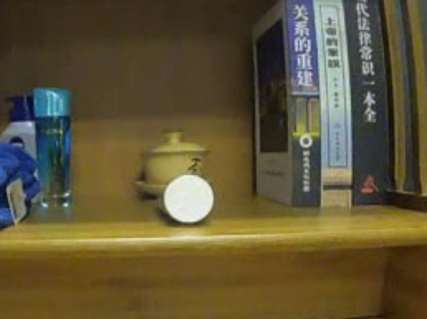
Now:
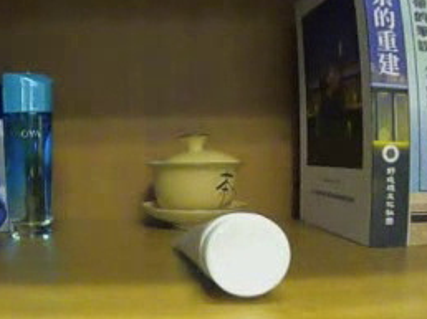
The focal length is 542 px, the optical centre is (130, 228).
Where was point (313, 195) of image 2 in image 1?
[264, 174]
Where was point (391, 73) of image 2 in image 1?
[306, 84]
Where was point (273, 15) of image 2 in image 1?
[236, 37]
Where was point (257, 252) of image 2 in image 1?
[195, 197]
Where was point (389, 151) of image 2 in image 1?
[305, 139]
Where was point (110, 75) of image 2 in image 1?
[111, 86]
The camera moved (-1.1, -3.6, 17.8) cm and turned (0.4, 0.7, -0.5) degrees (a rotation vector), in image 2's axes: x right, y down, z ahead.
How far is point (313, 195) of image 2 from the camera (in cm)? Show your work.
Match in image 1: (264, 174)
Lens distortion: too large to triangulate
Depth ≈ 48.1 cm
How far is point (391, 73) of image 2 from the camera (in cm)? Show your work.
Match in image 1: (306, 84)
Lens distortion: too large to triangulate
Depth ≈ 33.5 cm
